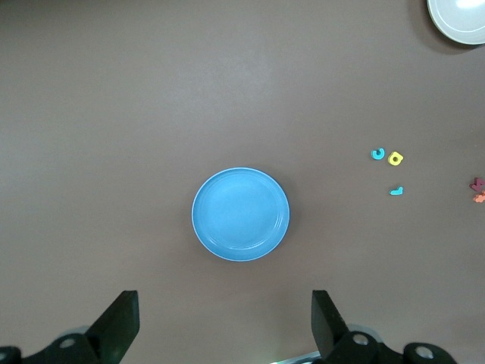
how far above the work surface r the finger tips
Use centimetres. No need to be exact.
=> The drop is 45 cm.
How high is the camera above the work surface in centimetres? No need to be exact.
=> The camera is at 60 cm.
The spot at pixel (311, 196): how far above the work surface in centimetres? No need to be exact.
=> It's 0 cm up.
